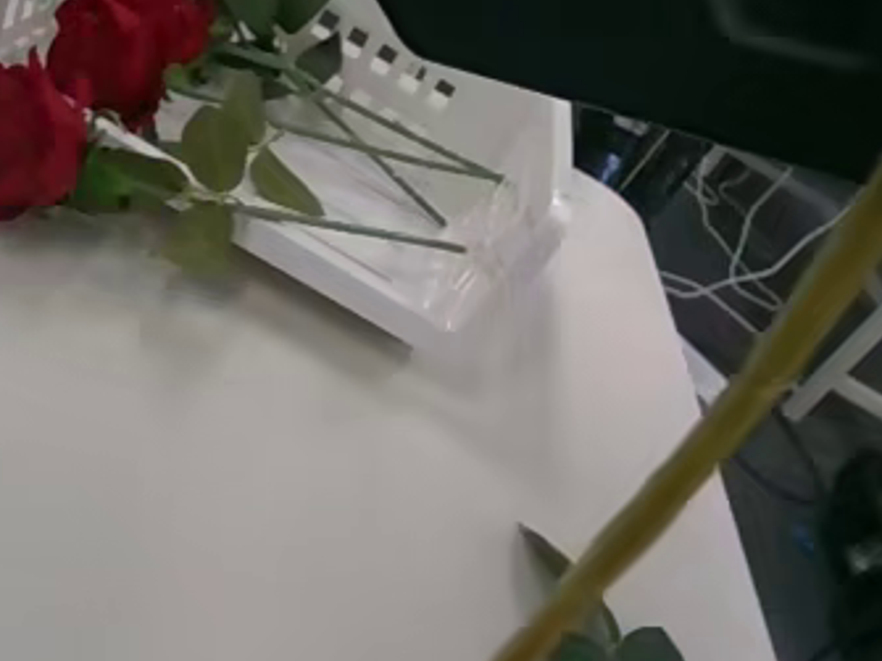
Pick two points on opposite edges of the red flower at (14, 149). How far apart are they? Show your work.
Physical size ≈ 7.2 cm
Edges: (14, 67), (14, 217)
Size in pixels = 217 - 67 = 150 px
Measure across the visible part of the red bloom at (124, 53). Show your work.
Physical size ≈ 6.5 cm
Edges: (53, 42), (167, 60)
Size in pixels = √((167 - 53)² + (60 - 42)²) = 115 px
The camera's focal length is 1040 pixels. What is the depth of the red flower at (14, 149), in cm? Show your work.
Depth = focal length · physical size / size in pixels = 1040 · 7.2 / 150 = 49.9 cm
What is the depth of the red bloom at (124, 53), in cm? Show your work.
Depth = focal length · physical size / size in pixels = 1040 · 6.5 / 115 = 58.8 cm
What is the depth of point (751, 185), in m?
4.05
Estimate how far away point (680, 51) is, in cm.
8.8
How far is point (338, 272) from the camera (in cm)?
56.9
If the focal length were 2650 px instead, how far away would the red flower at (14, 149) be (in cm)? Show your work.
Depth = focal length · physical size / size in pixels = 2650 · 7.2 / 150 = 127.2 cm
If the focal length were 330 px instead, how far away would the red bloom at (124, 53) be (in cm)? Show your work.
Depth = focal length · physical size / size in pixels = 330 · 6.5 / 115 = 18.7 cm
